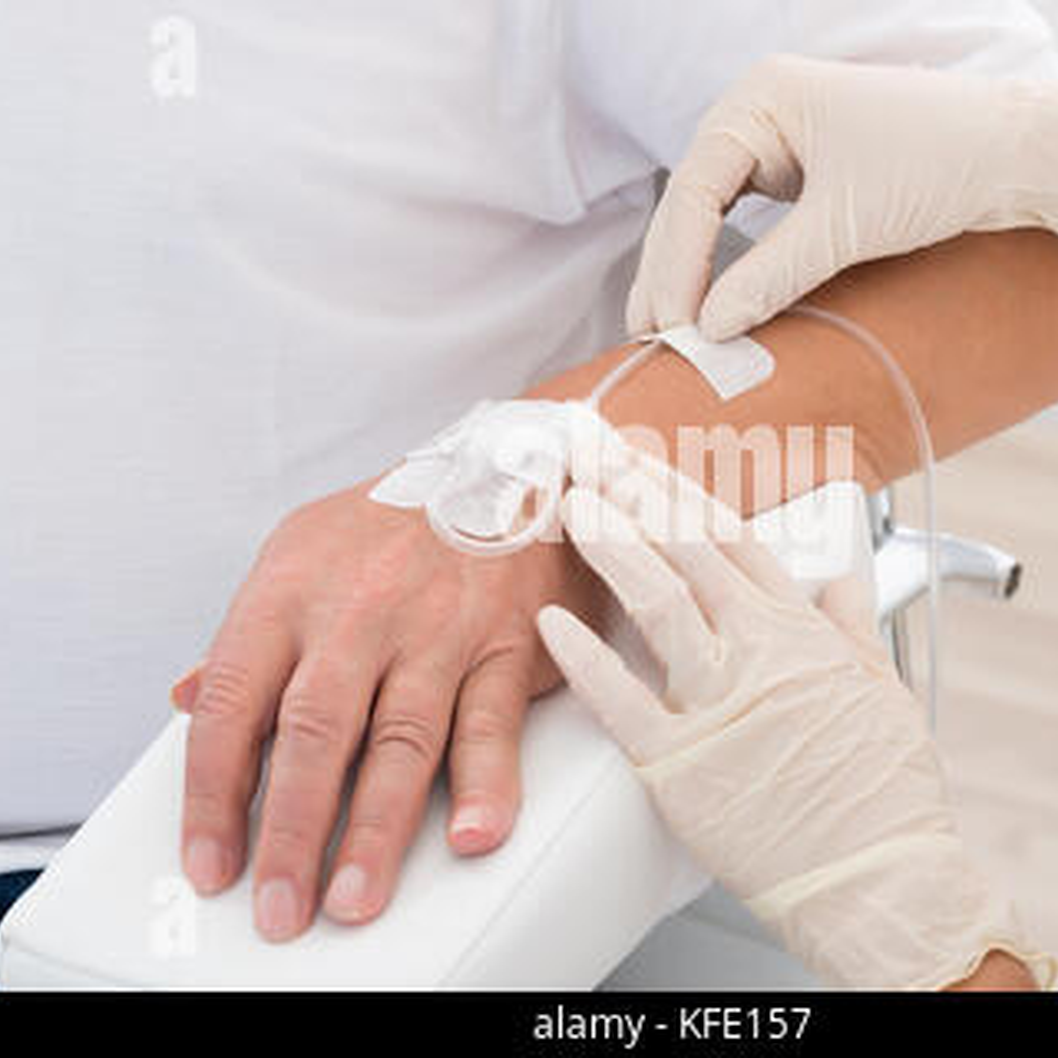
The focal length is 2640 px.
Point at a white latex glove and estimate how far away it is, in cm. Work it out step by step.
Pixel: (778, 742)
Endpoints: (593, 490), (957, 980)
Apparent size = √((957 − 593)² + (980 − 490)²) = 610 px
Actual size ≈ 22.0 cm
Distance from the camera = focal length × actual size / apparent size = 2640 × 22.0 / 610 = 95.2 cm
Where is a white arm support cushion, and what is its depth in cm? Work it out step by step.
Pixel: (438, 904)
Endpoints: (1, 983), (867, 567)
Apparent size = √((867 − 1)² + (983 − 567)²) = 961 px
Actual size ≈ 32.8 cm
Distance from the camera = focal length × actual size / apparent size = 2640 × 32.8 / 961 = 90.1 cm
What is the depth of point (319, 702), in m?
0.95
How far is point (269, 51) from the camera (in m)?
1.10
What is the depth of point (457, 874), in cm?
90.2
